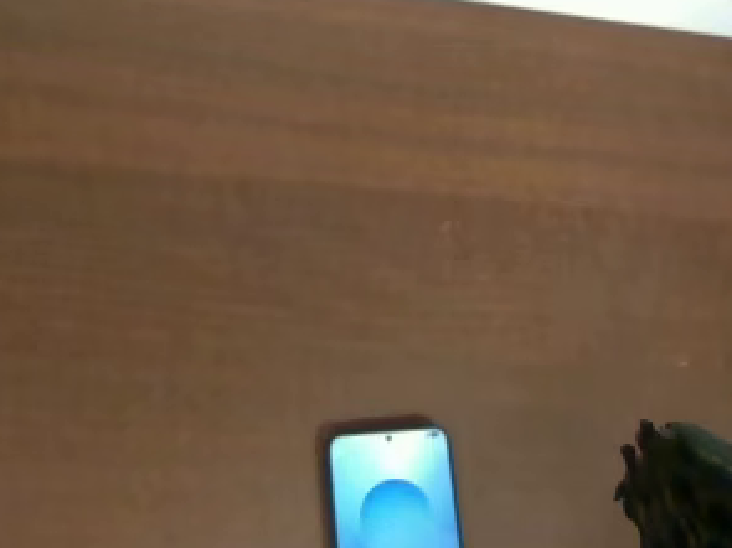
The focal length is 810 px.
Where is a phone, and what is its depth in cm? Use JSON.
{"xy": [388, 467], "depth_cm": 47.1}
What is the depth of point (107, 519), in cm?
44.2
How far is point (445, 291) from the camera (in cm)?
52.2
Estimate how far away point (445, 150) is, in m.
0.553
